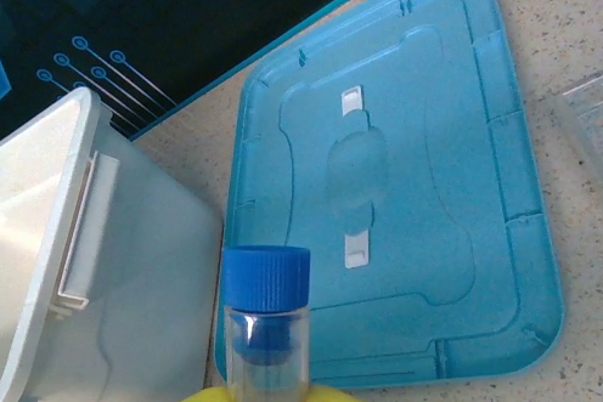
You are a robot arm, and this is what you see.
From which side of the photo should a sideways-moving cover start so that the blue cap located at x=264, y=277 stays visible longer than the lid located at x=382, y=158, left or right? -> right
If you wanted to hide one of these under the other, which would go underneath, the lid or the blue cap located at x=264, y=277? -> the blue cap
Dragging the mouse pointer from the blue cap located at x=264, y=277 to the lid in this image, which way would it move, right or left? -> right
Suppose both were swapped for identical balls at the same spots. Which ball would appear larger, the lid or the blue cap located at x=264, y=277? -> the blue cap
